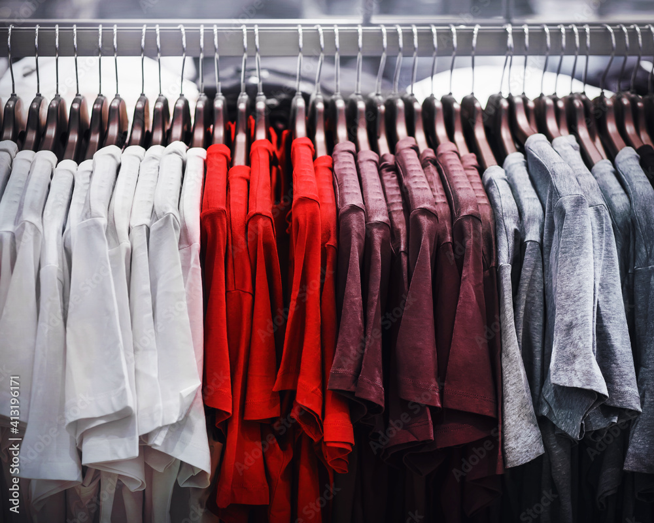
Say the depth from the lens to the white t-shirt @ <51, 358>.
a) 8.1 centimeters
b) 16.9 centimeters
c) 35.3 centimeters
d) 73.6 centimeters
d

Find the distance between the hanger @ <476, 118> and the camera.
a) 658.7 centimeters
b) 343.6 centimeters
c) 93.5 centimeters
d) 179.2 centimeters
c

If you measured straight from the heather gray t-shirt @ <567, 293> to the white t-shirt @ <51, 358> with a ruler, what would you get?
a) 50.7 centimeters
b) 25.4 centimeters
a

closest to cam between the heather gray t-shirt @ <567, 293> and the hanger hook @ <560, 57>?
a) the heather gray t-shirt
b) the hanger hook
a

